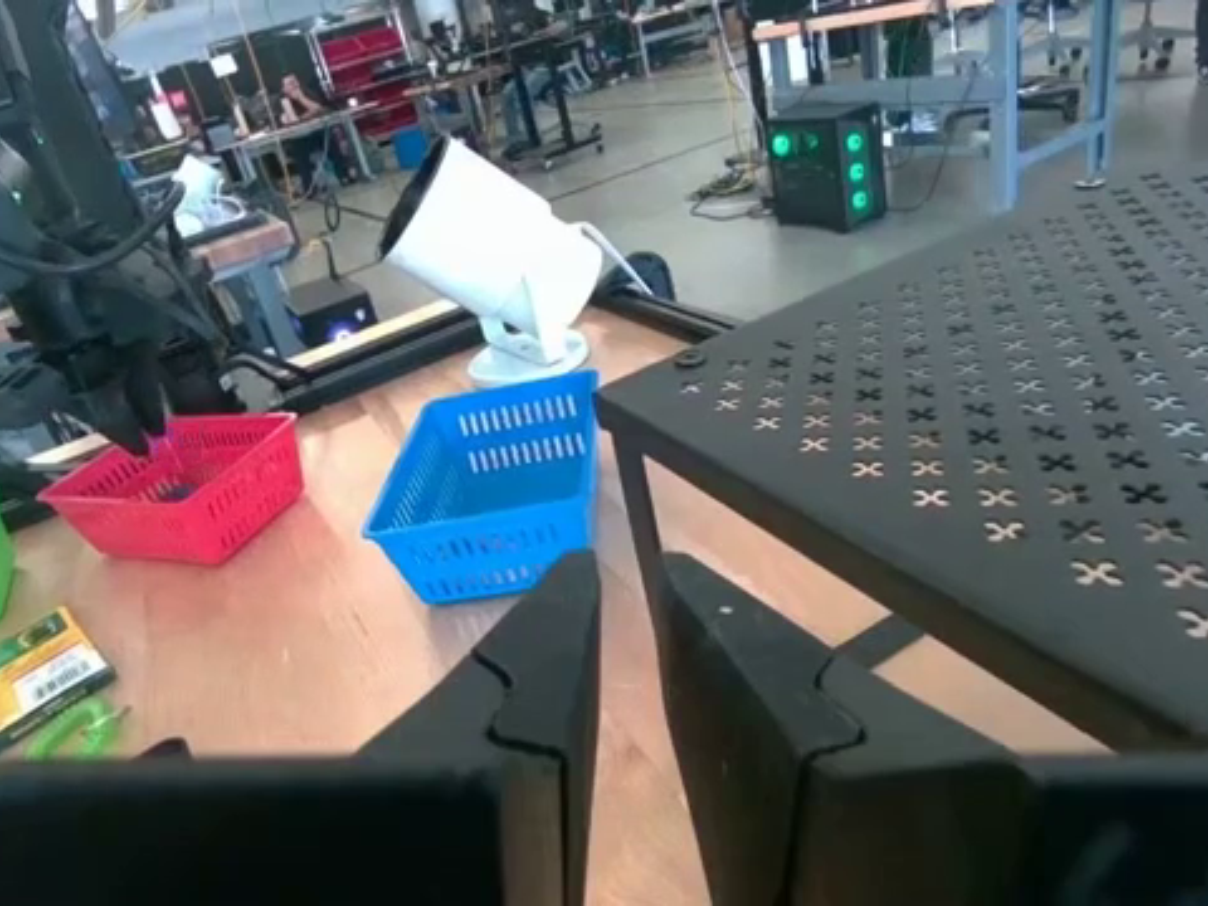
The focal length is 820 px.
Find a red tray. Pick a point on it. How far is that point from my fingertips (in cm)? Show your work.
Where the fingertips would meet: pixel (637, 586), depth ≈ 10.9 cm
Red tray: pixel (134, 524), depth ≈ 52.3 cm
Ahead = object depth - fingertip depth = 52.3 - 10.9 = 41.4 cm
Right of the fingertips ≈ -28.3 cm
Down from the fingertips ≈ 3.1 cm
Distance = sqrt(ahead^2 + right^2 + down^2) = sqrt(41.4^2 + (-28.3)^2 + 3.1^2) = 50.2 cm
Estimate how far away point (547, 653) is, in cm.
7.4
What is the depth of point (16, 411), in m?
0.426
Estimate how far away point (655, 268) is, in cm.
77.1
